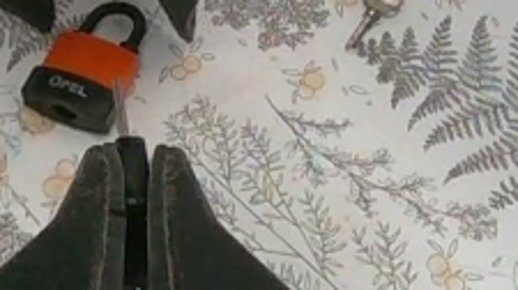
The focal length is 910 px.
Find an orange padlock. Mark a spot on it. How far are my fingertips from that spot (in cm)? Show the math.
Where the fingertips would meet: pixel (142, 168), depth ≈ 14.9 cm
Orange padlock: pixel (70, 88), depth ≈ 42.5 cm
Ahead = object depth - fingertip depth = 42.5 - 14.9 = 27.6 cm
Right of the fingertips ≈ -3.6 cm
Down from the fingertips ≈ -0.2 cm
Distance = √(ahead² + right² + down²) = √(27.6² + (-3.6)² + (-0.2)²) = 27.8 cm
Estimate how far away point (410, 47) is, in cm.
45.1
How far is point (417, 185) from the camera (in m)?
0.413
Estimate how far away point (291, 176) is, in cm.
42.1
